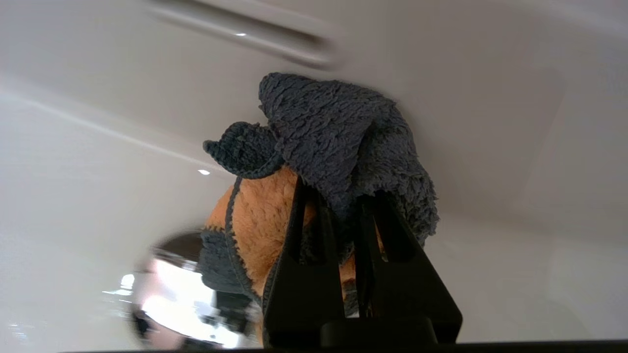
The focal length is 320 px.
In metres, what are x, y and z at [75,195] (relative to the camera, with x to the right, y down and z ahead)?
(-0.130, 0.010, 0.169)

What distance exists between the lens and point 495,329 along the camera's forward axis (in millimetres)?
160

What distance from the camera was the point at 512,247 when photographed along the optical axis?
0.163m

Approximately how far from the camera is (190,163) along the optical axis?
0.175 m

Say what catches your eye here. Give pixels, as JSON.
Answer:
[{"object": "towel", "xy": [333, 123]}]

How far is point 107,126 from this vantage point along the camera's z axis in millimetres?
173

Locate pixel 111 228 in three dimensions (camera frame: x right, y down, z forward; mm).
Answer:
(-109, 27, 168)

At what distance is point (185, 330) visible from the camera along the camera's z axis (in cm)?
15.4

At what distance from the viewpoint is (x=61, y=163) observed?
0.559ft

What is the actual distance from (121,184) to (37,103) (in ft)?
0.211

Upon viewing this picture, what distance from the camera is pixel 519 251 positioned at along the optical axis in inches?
6.38

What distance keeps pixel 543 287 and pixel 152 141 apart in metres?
0.220

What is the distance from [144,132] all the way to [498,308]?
21.0 cm

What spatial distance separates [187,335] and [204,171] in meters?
0.084

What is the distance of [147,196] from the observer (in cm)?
17.2
